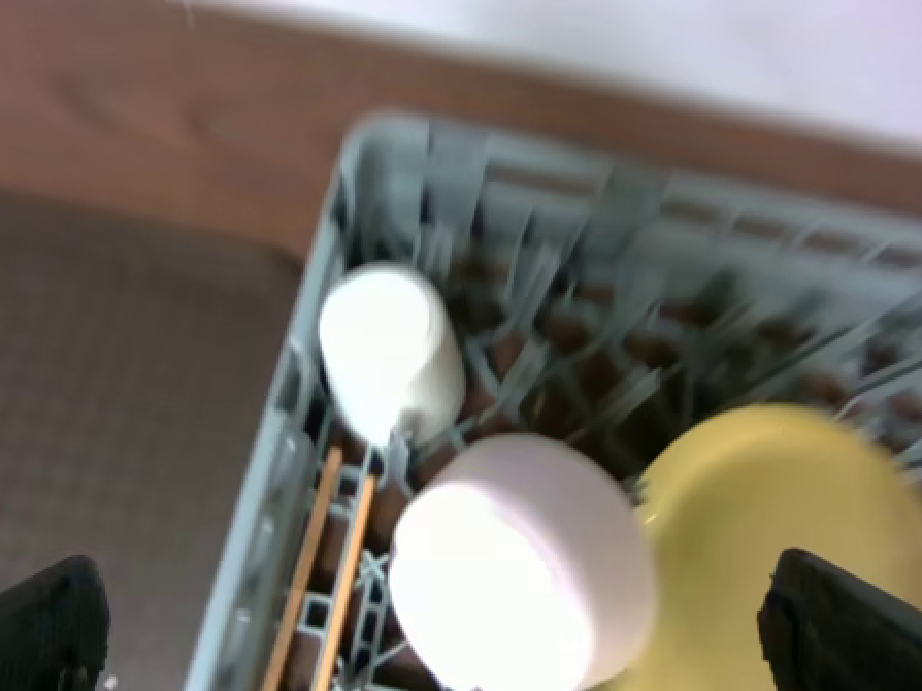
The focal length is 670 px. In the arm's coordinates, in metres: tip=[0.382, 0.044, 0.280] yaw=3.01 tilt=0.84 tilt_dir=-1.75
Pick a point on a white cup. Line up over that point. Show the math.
White cup: pixel (522, 586)
Spot straight below the gripper: (396, 645)
Gap right in the image ≈ 0.047 m
Gap up in the image ≈ 0.019 m
Image right, in the arm's axes = (cos(yaw), sin(yaw)) = (cos(3.01), sin(3.01)) = (-0.991, 0.131)
Image up, in the arm's axes = (-sin(yaw), cos(yaw)) = (-0.131, -0.991)
Move = gap right * image right + gap up * image up = 0.047 * (-0.991, 0.131) + 0.019 * (-0.131, -0.991) = (-0.049, -0.013) m
Goal = tip + move = (0.382, 0.044) + (-0.049, -0.013) = (0.333, 0.031) m
Length of the move = sqrt((-0.049)^2 + (-0.013)^2) = 0.051 m
Lined up to begin with (within 0.02 m)? 0.051 >= 0.02, so no
